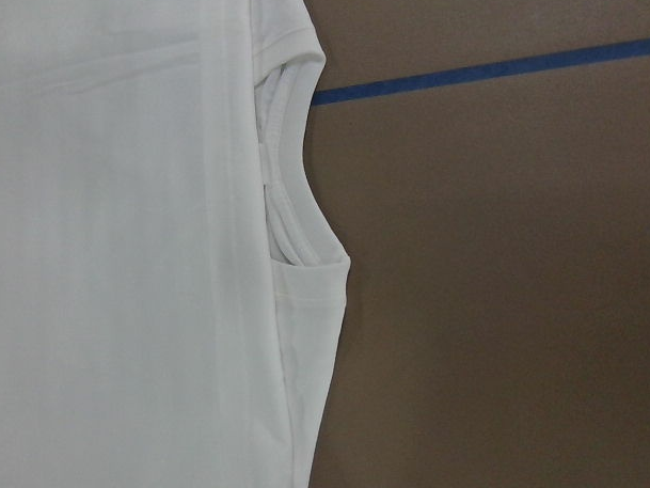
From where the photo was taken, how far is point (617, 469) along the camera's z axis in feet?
0.855

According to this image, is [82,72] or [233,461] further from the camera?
[82,72]

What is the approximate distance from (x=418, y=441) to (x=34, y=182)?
0.350m

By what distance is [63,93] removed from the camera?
40.6 cm

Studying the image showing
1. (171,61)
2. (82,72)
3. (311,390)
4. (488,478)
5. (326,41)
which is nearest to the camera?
(488,478)

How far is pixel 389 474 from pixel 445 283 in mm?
118

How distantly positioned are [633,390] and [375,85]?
0.237 m

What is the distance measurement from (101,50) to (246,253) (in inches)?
8.54

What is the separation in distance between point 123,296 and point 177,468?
0.409 feet

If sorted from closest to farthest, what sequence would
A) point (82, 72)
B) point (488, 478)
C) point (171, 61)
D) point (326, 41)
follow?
point (488, 478)
point (326, 41)
point (171, 61)
point (82, 72)

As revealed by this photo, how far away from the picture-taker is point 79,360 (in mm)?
363

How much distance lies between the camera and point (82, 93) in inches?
15.74

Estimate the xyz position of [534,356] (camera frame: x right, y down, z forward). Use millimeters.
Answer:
(119, 64, 280)

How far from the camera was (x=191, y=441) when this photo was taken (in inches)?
12.97

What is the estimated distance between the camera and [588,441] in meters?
0.266

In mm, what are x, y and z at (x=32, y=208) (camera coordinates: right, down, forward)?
(-233, -28, 396)

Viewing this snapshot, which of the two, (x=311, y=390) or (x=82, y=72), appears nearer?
(x=311, y=390)

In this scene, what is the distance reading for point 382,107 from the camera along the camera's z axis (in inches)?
12.82

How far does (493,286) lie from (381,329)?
0.072 metres

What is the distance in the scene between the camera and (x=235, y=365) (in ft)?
1.075

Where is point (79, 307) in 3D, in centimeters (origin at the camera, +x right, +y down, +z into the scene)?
(-18.3, 4.7, 37.0)

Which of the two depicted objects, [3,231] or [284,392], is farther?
[3,231]

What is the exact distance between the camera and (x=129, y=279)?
36.1cm
